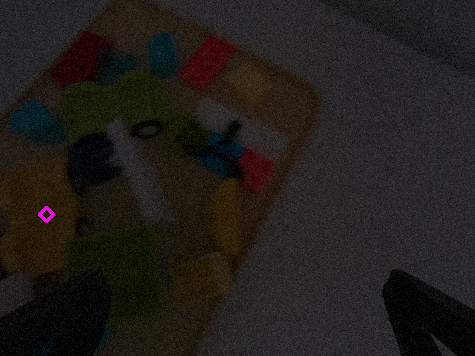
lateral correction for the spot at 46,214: 6.4 inches to the left
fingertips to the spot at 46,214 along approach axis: 5.1 inches
